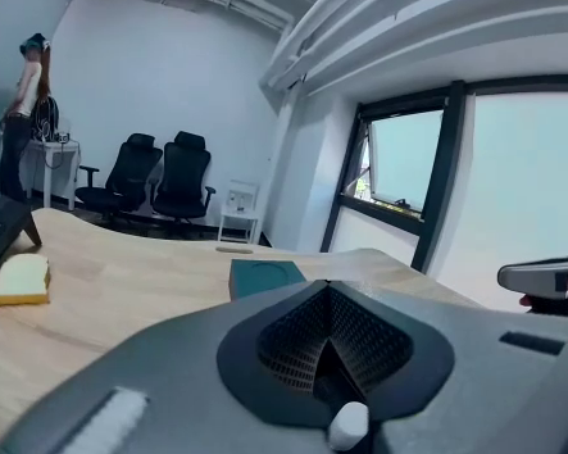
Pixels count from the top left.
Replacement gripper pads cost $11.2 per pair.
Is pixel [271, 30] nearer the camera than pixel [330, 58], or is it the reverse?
pixel [330, 58]
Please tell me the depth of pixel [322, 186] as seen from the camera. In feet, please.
5.3
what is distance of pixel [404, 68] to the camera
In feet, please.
2.4
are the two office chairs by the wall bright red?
No, they're black.
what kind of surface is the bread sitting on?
It's on a light wood-look tabletop.
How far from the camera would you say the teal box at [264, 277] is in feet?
1.3
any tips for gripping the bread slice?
Use a light grip on it, since bread squashes and tears easily.
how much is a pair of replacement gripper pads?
A pair costs $11.2.
